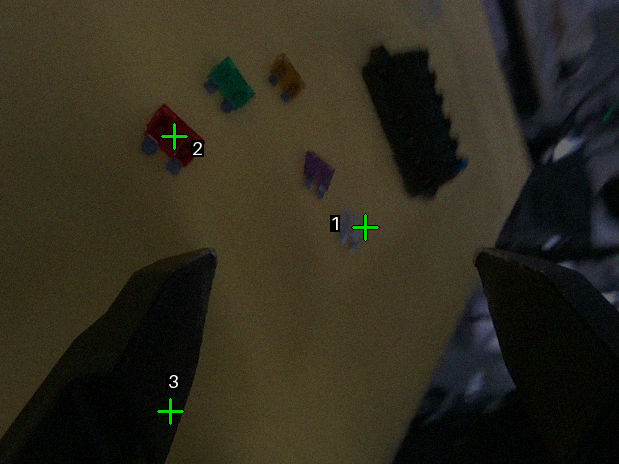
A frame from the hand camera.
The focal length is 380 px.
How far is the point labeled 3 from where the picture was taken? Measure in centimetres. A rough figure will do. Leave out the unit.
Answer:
7
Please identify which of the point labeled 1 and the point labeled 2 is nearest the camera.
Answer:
point labeled 2
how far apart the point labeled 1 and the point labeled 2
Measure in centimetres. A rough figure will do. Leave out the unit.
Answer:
13
